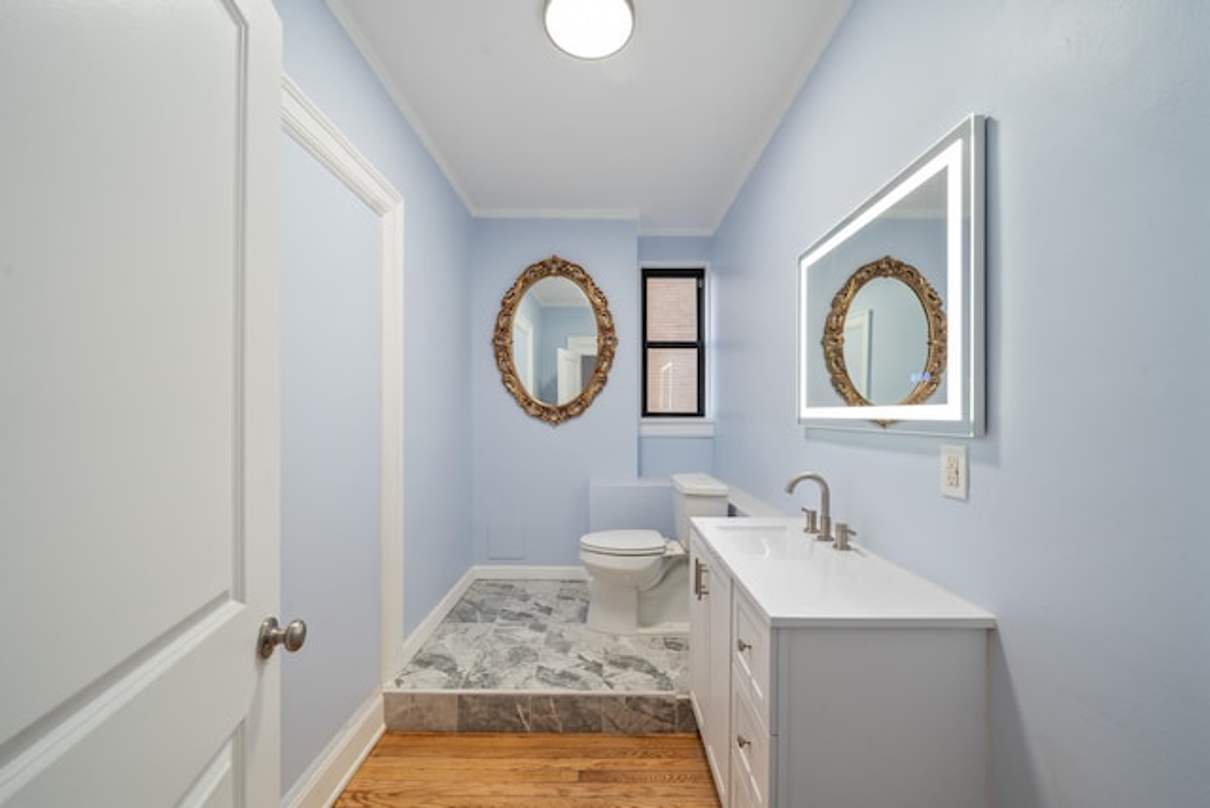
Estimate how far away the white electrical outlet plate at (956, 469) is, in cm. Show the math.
Opposite edges: (954, 444), (954, 499)
Real size ~ 11.7 cm
Size in the image = 499 - 444 = 55 px
Focal length ~ 510 px
Distance = focal length * real size / size in the image = 510 * 11.7 / 55 = 108.5 cm
